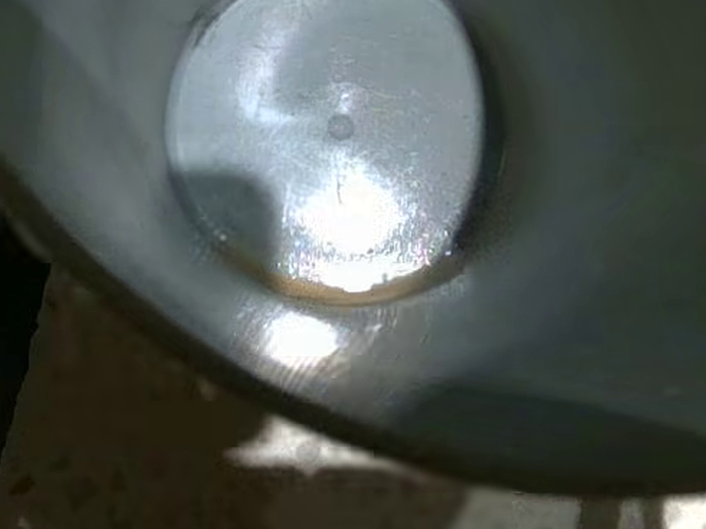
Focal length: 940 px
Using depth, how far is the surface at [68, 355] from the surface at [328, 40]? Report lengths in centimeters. 6.6 centimeters
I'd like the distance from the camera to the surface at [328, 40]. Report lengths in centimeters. 15.4 centimeters
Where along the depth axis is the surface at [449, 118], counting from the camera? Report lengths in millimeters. 155 millimeters
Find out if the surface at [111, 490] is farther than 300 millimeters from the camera no
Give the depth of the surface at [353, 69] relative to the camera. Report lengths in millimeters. 154 millimeters
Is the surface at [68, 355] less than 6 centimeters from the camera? no
